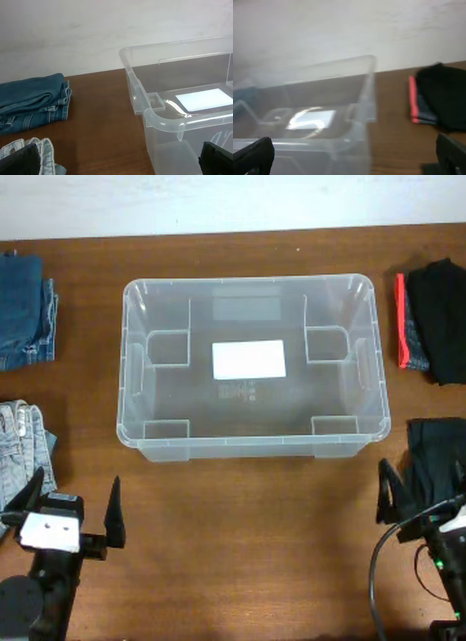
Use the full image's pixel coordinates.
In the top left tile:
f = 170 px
Q: hand lined up w/ the bin seen at <213, 115> to within 4.8 cm? Write 1 for yes and 0 for no.
A: 0
Q: Determine the axial distance between the fingertips and the bin seen at <213, 115>.
A: 7.0 cm.
